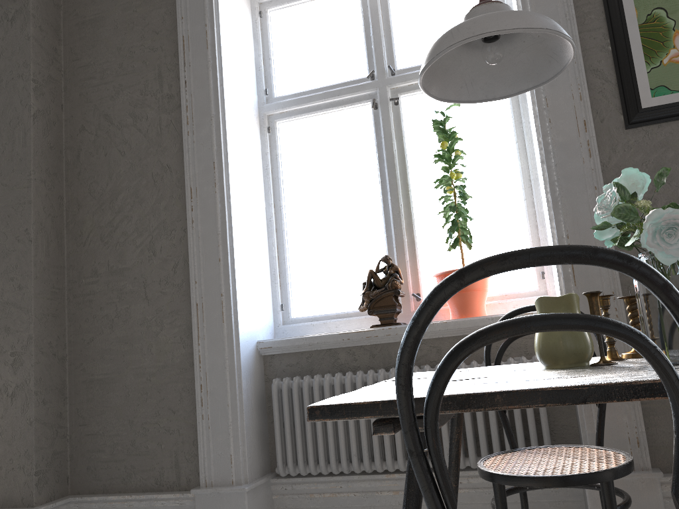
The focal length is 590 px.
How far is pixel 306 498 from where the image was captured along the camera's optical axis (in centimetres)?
258

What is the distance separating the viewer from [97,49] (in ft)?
9.79

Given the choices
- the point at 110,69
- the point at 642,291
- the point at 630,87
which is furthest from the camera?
the point at 110,69

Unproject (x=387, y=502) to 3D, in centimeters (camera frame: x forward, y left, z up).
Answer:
(248, -10, -105)

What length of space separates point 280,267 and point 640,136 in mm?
1734

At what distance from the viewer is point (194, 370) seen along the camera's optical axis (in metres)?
2.56

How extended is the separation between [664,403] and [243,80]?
2360 millimetres

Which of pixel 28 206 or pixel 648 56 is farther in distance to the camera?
pixel 28 206

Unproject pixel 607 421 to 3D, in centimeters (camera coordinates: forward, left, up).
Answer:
(209, -86, -59)

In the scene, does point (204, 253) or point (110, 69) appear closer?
point (204, 253)

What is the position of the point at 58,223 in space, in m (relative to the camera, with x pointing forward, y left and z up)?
(2.86, 1.49, 0.15)

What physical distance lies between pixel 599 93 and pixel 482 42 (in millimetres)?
963

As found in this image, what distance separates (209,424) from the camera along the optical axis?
2510 millimetres

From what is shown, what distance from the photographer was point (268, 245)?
298cm

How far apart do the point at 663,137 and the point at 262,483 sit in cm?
213

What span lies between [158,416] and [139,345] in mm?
333

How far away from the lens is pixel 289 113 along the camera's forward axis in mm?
3077

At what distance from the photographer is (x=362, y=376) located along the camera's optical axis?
2.52 meters

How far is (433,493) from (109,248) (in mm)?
2433

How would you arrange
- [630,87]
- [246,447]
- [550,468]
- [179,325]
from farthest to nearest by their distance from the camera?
[179,325] → [246,447] → [630,87] → [550,468]

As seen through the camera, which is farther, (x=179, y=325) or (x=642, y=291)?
(x=179, y=325)

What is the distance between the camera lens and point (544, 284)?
2.61m

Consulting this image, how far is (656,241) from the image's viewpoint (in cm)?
105
